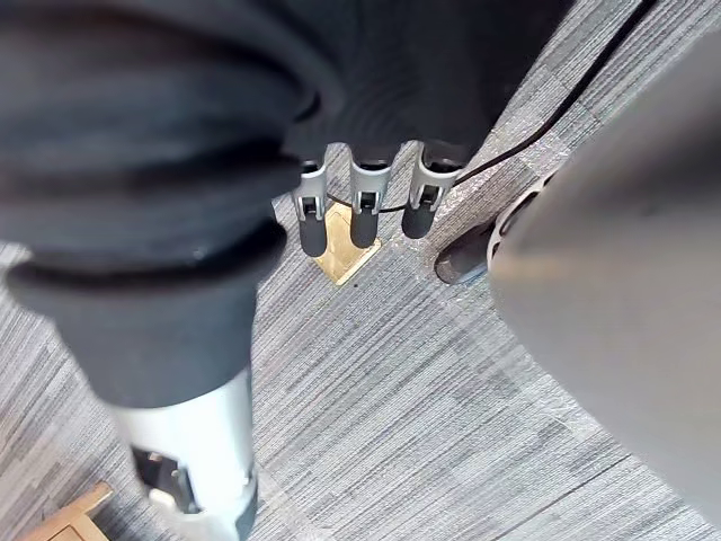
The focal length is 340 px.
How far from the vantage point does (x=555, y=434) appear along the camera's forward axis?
1.945 feet

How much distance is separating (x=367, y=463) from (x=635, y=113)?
69.4 cm

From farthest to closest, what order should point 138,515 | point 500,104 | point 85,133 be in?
point 138,515 → point 500,104 → point 85,133

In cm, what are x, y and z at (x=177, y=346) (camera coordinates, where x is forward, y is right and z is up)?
(5.7, -2.9, -1.1)

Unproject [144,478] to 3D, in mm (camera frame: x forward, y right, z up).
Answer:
(71, -43, -41)

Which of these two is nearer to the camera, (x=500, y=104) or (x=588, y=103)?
(x=500, y=104)

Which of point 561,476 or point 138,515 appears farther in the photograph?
point 138,515

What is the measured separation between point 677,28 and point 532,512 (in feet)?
2.646

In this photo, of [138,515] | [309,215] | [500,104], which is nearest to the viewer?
[500,104]

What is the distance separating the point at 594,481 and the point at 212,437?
2.491 ft

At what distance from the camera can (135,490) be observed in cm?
80.5

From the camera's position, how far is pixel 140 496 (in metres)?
0.804

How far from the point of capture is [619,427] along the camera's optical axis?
0.129 m

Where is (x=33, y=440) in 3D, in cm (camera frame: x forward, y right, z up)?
(86.9, -81.7, -40.6)

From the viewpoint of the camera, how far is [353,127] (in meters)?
0.066

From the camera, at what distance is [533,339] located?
0.175 meters

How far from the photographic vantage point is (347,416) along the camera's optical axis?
2.202 ft

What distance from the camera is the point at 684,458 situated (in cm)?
10.5

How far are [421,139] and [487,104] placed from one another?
14mm

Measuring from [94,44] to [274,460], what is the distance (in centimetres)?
80.6

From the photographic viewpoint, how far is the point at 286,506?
72.7cm

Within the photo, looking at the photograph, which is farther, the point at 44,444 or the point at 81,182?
the point at 44,444

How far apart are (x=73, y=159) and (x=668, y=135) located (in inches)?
5.63
